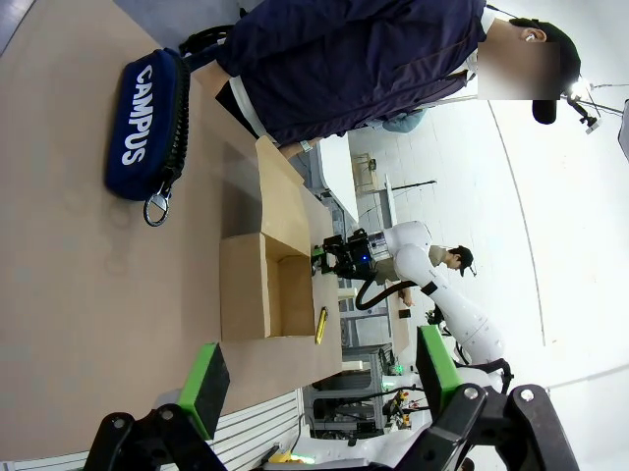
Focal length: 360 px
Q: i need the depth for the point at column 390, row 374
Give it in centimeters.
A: 275 cm
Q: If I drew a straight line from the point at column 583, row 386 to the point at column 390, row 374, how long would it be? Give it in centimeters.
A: 266 cm
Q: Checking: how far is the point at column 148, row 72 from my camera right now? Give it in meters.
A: 0.42 m
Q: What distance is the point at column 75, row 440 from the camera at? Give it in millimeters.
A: 275 mm
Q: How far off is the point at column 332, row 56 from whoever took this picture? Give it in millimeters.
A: 710 mm
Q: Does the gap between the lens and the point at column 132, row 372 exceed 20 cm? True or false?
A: true
